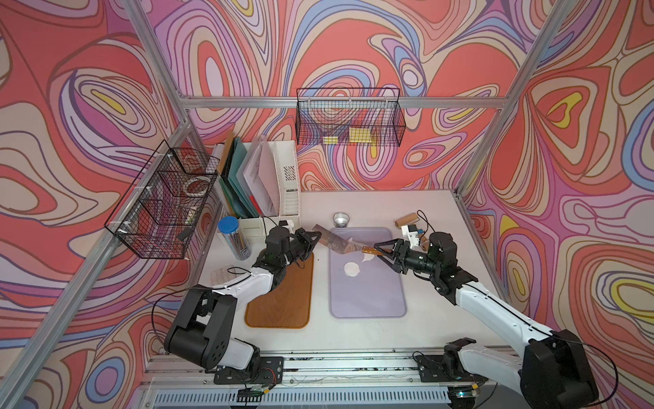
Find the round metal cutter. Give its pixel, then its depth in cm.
(340, 218), 111.3 cm
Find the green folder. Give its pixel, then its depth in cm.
(245, 209), 97.4 cm
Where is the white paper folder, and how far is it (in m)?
(260, 175), 0.859 m
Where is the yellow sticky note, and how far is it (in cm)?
(356, 134), 91.7 cm
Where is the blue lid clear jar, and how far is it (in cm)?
(236, 240), 89.3 cm
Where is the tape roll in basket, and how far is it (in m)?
(186, 186), 0.878 m
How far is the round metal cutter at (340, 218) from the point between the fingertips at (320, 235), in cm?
25.9
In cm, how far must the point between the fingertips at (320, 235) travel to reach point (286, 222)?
12.6
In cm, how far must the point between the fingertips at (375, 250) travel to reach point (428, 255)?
16.7
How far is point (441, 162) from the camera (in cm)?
114.0
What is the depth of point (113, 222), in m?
0.638
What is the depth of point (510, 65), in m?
0.833
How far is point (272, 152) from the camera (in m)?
1.077
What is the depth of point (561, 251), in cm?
71.8
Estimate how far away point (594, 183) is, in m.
0.622
